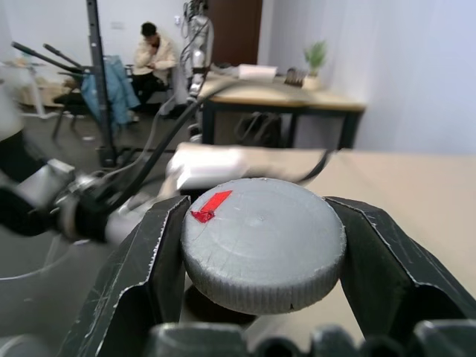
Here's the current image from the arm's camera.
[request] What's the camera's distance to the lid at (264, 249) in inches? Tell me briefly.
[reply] The lid at (264, 249) has a depth from the camera of 3.1 in.
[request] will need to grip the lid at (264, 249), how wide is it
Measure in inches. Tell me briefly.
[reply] Width-wise, the lid at (264, 249) comes in at 1.7 in.
